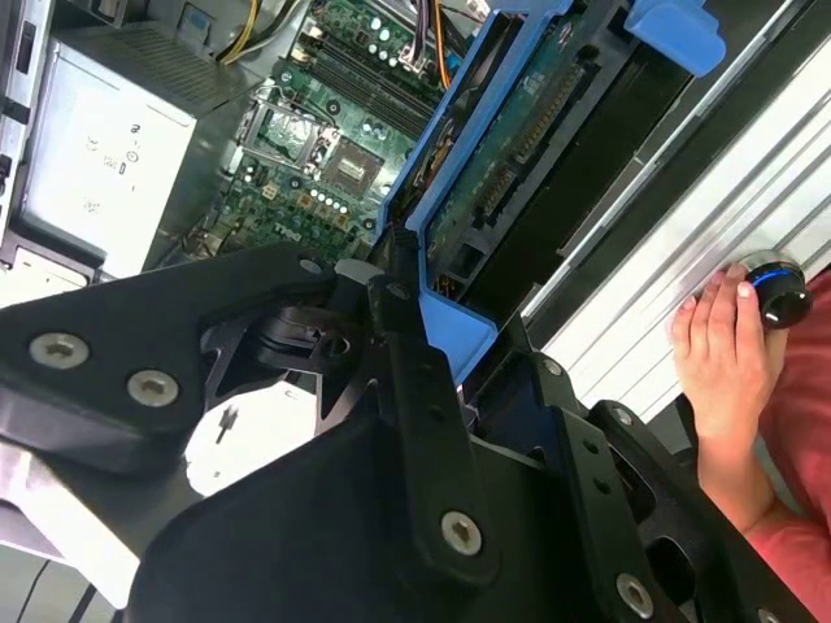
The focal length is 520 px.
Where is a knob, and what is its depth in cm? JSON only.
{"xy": [779, 291], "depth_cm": 47.1}
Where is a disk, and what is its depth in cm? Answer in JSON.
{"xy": [521, 143], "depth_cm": 11.7}
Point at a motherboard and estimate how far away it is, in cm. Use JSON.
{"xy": [339, 143], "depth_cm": 43.4}
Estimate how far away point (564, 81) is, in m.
0.109
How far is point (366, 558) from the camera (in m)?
0.062
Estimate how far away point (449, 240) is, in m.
0.129
